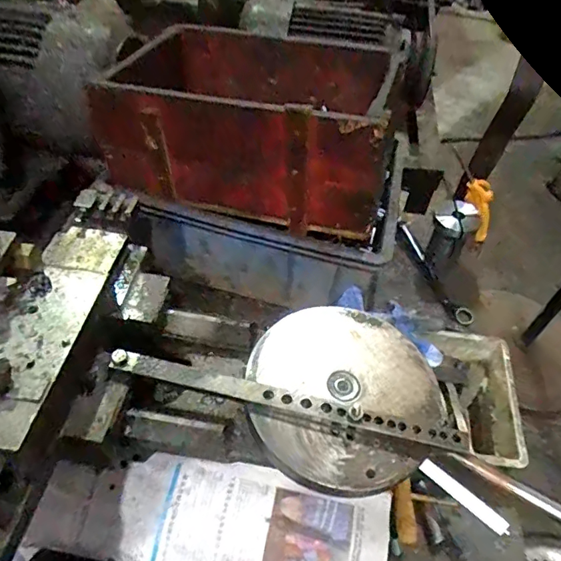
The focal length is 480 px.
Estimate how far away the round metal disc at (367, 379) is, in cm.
47.4
